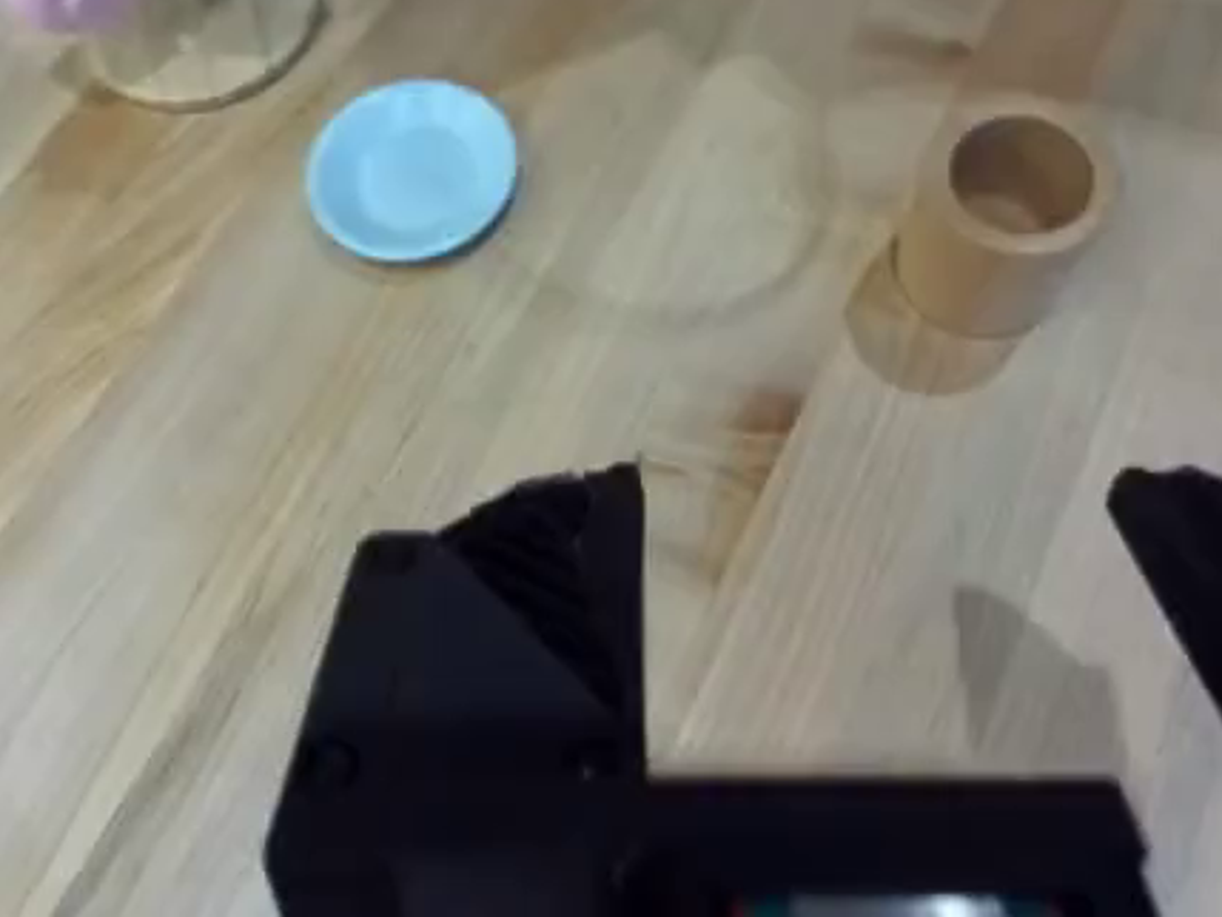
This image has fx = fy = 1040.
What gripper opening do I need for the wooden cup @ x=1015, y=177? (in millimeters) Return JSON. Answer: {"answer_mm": 53}
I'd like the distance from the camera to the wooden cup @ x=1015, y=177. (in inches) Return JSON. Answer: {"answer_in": 13.9}
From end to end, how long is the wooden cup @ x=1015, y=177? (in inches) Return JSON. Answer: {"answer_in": 3.0}
